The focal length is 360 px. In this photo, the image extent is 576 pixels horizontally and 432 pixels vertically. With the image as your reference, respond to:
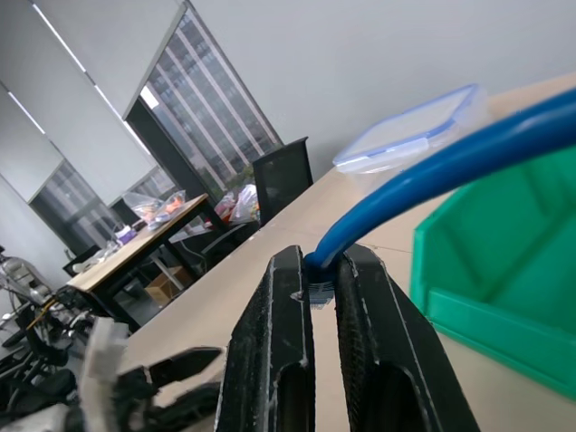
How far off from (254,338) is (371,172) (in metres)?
0.46

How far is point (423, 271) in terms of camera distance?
0.23 meters

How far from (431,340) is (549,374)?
152mm

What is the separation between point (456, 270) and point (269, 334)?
0.692 ft

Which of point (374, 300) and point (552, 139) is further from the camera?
point (374, 300)

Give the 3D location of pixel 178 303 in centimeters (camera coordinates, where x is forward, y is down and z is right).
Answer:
(64.2, 15.9, -19.8)

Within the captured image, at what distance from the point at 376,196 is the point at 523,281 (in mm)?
236

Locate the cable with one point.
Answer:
(432, 170)

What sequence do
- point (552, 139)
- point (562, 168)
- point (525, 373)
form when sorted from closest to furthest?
point (552, 139) → point (525, 373) → point (562, 168)

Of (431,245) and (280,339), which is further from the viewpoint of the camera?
(431,245)

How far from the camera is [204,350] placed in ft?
1.00

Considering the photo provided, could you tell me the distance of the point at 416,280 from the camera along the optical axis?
0.23 m

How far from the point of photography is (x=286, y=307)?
67 millimetres

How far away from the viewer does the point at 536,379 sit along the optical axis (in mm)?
178

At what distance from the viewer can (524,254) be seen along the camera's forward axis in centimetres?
25.3

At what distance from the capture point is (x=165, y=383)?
28.3 cm

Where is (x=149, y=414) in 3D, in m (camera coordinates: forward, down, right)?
(0.241, 0.136, -0.095)

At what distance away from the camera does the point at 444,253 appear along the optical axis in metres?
0.23

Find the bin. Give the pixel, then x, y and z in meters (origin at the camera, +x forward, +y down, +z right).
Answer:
[506,271], at (0.250, 0.039, 0.153)
